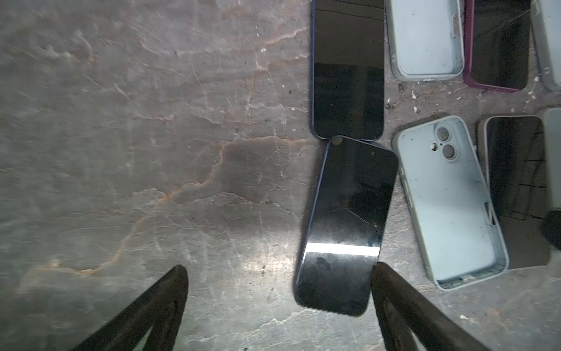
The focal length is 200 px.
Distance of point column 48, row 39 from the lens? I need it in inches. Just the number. 6.5
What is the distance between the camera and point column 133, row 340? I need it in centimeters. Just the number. 6.6
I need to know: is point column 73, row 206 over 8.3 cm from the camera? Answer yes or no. yes
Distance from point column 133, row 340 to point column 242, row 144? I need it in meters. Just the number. 0.137
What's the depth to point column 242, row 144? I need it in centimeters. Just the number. 18.0
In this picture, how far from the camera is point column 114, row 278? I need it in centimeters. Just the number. 16.3
